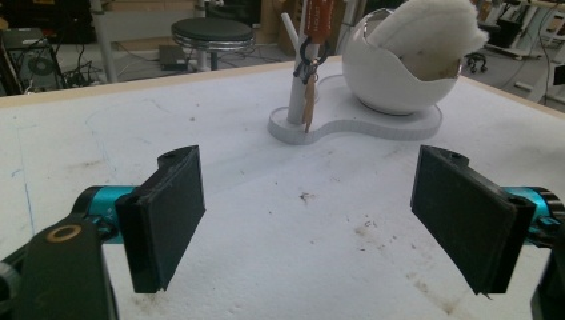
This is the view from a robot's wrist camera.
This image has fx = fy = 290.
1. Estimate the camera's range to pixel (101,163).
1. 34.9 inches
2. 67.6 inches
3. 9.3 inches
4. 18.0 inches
3
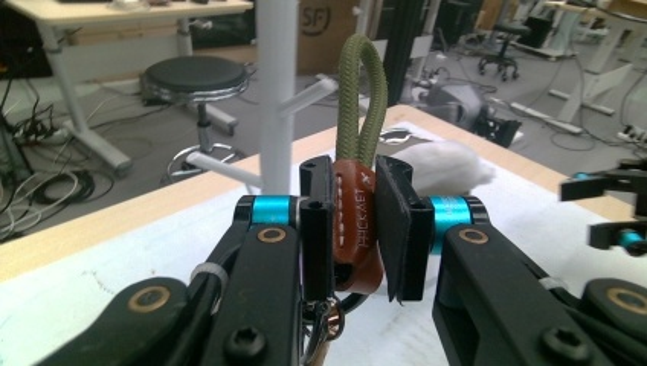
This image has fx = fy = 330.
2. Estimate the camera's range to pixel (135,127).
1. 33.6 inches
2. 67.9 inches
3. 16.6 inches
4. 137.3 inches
2
